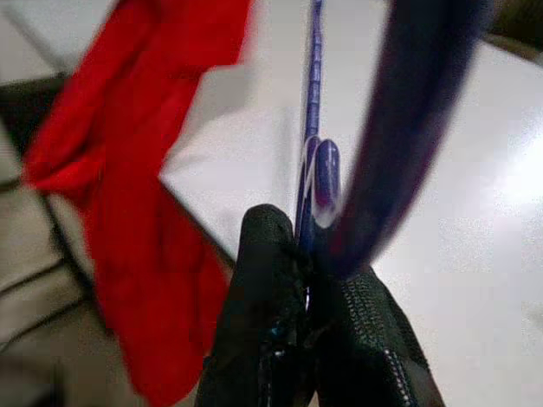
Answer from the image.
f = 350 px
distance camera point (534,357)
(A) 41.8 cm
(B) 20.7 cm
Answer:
B
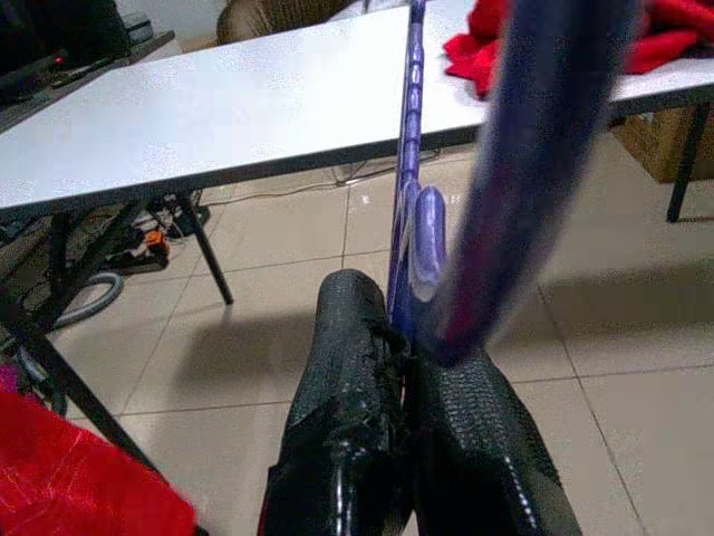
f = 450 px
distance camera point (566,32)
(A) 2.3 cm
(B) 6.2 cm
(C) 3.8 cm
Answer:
B
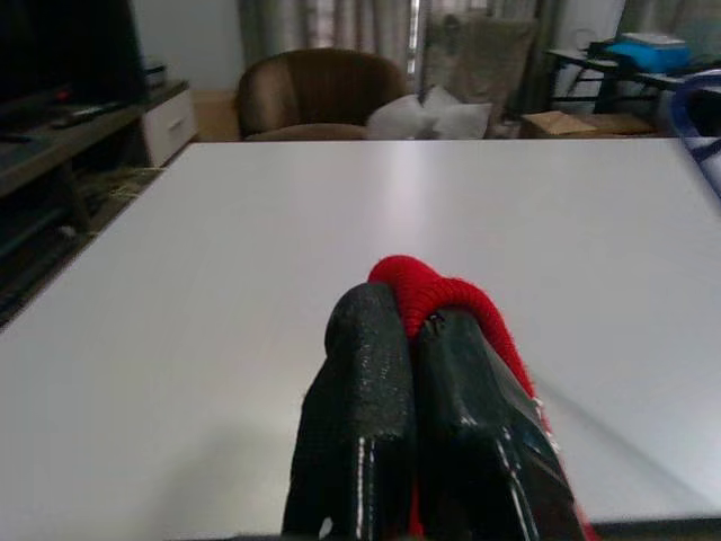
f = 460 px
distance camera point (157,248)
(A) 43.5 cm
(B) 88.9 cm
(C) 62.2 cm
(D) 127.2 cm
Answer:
A
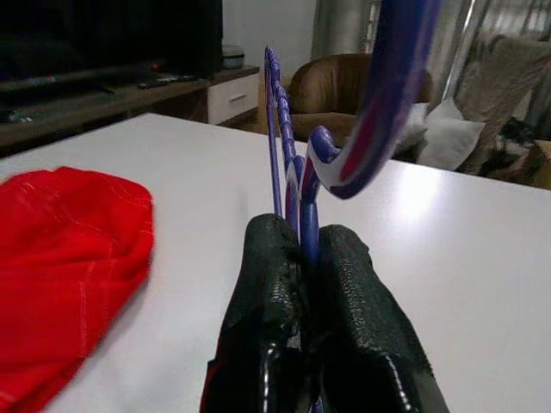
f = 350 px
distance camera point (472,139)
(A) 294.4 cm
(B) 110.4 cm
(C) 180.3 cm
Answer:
B
